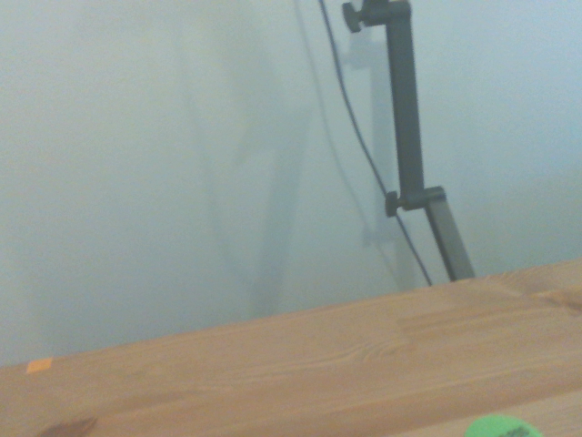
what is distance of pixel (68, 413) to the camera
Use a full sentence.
The distance from the camera to pixel (68, 413) is 44.6cm.

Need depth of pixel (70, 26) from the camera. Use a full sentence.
From the viewpoint of this photo, pixel (70, 26) is 62.9cm away.

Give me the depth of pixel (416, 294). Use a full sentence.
The z-distance from the camera to pixel (416, 294) is 55.2cm.

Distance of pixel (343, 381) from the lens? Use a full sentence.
In camera coordinates, pixel (343, 381) has a depth of 46.0cm.

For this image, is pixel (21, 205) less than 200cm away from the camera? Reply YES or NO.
YES

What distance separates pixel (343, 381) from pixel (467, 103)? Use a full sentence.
The distance separating pixel (343, 381) and pixel (467, 103) is roughly 48.8cm.

